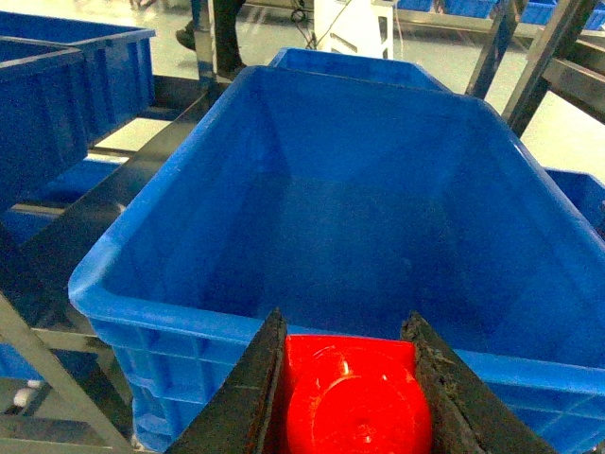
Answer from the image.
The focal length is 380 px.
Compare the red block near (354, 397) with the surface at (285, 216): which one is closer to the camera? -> The red block near (354, 397).
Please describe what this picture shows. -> A dark gripper with a red object between its fingers is positioned at the near edge of an empty blue crate, with metal framework and further blue crates around it.
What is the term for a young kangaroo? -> A joey.
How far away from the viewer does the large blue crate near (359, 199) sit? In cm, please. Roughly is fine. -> 59 cm.
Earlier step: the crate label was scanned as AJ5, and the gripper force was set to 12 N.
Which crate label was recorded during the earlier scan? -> AJ5.
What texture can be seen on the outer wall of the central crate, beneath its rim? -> The outer wall has a fine, ribbed, grid-like texture.
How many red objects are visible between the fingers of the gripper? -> One red object.
